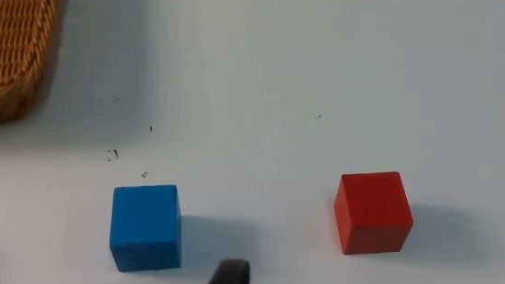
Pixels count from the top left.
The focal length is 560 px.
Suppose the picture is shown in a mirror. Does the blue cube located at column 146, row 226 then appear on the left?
no
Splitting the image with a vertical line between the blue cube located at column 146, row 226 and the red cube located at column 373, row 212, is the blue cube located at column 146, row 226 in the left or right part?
left
